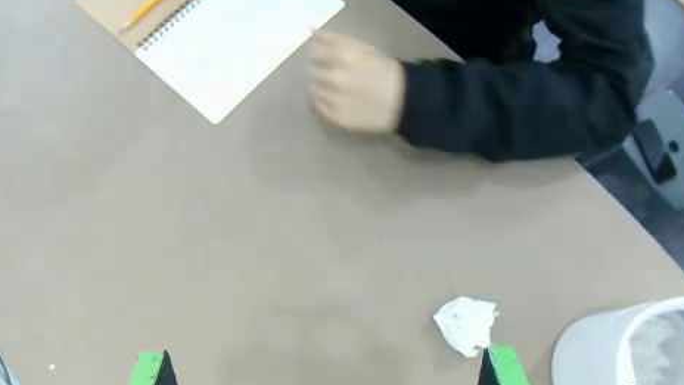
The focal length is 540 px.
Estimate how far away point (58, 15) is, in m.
0.554
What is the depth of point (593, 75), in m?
0.501
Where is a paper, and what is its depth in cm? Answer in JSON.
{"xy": [465, 319], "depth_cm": 51.1}
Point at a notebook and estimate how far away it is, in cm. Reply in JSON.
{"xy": [245, 12], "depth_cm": 57.1}
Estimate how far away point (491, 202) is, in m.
0.552
